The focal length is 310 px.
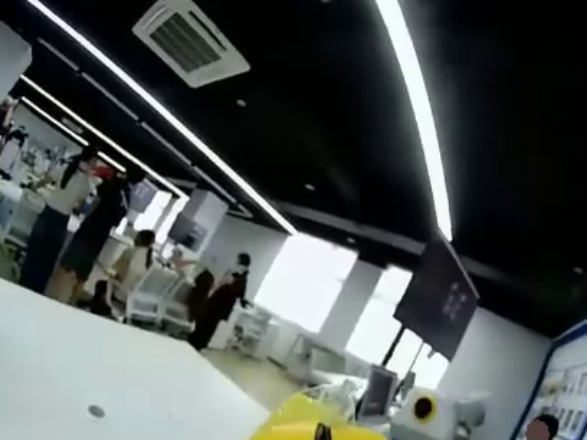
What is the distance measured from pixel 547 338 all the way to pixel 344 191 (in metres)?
3.96

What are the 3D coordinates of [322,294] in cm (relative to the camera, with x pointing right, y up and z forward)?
(54.2, -136.7, 549.2)

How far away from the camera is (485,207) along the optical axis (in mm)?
2528

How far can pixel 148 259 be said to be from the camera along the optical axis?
2.68m

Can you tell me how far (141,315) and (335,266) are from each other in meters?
3.86

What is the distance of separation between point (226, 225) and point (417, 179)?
5276mm

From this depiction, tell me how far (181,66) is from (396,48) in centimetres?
184.7

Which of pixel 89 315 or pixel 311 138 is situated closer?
pixel 89 315

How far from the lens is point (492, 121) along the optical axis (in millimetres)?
1674

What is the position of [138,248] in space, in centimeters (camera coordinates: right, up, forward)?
(-146.2, -20.1, 260.7)

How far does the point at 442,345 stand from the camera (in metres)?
1.08

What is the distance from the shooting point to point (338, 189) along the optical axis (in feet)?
12.58

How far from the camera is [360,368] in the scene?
14.142 ft

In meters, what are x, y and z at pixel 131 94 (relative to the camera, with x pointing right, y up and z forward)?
(-2.539, 2.089, 4.020)

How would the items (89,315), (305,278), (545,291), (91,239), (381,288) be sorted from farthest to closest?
(305,278), (381,288), (545,291), (91,239), (89,315)

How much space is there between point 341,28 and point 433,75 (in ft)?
2.09

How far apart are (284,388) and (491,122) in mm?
4121

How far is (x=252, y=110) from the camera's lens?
302.7 centimetres

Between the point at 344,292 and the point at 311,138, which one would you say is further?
the point at 344,292

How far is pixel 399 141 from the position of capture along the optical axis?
7.936ft

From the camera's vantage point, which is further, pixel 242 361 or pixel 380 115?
pixel 242 361

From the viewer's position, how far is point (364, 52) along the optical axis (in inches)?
67.72

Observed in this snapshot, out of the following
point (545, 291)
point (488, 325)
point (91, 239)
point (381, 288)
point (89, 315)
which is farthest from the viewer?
point (381, 288)
